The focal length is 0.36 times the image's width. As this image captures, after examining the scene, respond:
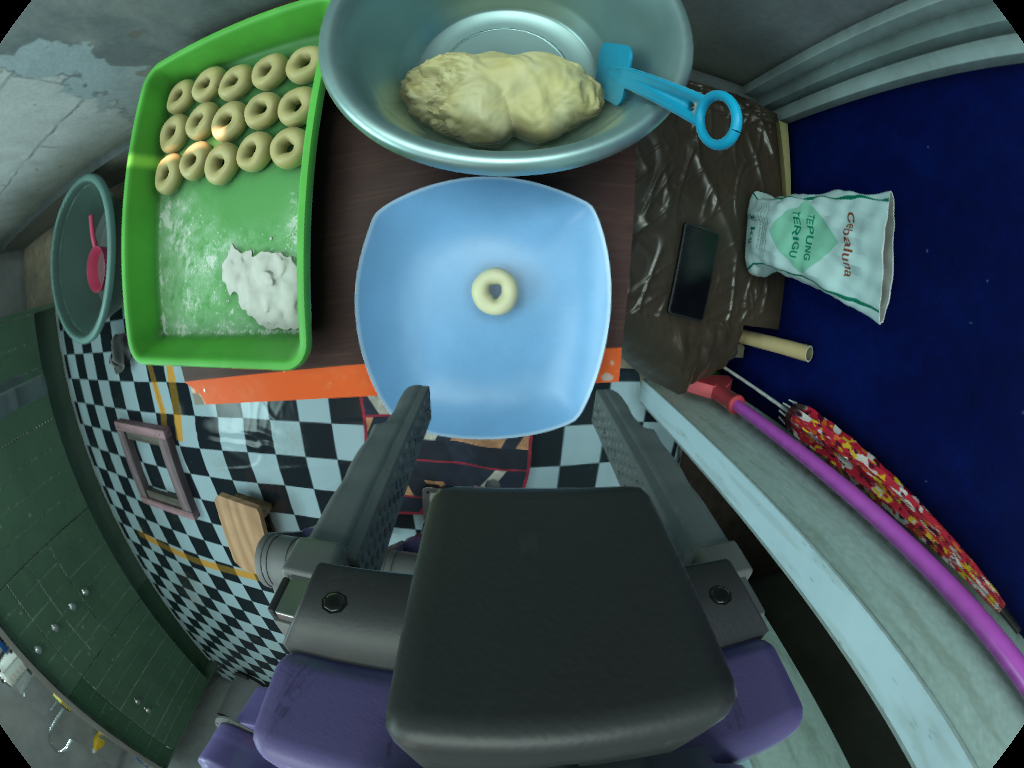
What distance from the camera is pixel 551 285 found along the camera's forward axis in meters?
0.368

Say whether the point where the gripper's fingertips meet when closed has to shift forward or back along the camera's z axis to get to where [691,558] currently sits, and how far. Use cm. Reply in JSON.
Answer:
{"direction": "back", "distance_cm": 9.4}

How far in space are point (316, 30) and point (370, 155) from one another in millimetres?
202

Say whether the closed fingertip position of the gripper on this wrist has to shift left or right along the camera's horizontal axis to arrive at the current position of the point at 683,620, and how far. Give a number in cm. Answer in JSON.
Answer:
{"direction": "right", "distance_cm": 1.7}

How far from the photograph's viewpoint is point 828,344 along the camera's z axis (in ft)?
1.408

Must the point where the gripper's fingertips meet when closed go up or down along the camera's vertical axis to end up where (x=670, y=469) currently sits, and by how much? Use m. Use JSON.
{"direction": "down", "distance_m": 0.018}

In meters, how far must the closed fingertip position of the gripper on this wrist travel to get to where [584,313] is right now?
0.228

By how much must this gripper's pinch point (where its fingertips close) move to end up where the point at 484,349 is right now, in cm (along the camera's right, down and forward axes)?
(-2.9, -4.5, 21.9)

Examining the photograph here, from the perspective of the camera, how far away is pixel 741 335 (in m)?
0.559

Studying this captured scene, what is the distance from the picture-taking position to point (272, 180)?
0.316m

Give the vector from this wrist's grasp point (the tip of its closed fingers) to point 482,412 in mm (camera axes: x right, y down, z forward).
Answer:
(-32, 22, 231)

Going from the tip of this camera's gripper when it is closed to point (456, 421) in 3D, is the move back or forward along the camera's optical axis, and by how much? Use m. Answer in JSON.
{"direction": "forward", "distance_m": 0.227}

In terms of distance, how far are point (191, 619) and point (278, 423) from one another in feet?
5.406

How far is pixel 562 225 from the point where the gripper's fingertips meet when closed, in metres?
0.243

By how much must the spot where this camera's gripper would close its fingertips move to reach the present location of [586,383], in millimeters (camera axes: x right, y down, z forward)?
(77, -10, 212)

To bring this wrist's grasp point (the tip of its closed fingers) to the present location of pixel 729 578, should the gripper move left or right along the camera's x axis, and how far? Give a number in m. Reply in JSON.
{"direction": "right", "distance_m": 0.041}

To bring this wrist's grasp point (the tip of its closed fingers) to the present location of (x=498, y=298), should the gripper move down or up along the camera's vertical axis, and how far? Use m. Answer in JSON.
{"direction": "up", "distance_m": 0.094}

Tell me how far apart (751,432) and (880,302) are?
0.309m

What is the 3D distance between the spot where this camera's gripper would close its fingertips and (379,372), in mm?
248

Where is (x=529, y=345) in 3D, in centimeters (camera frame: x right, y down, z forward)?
(1.8, -4.0, 38.8)
